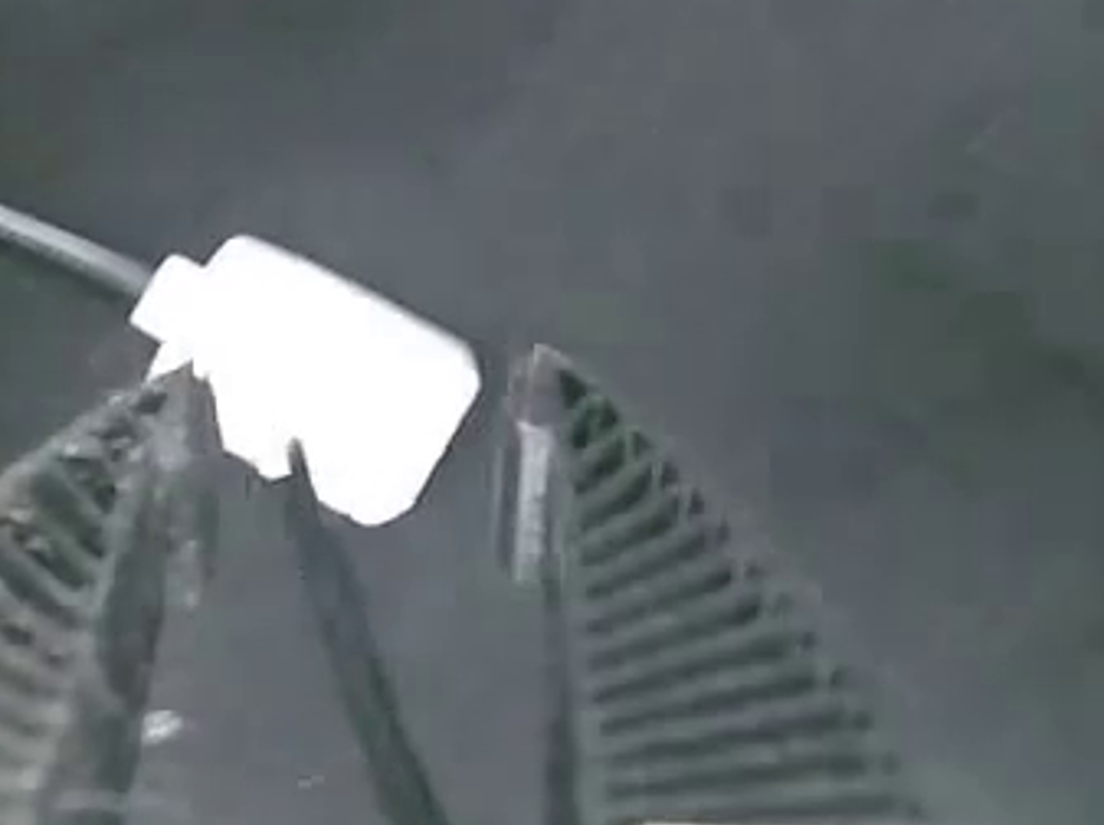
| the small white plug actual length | 6.0 cm |
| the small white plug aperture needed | 3.7 cm |
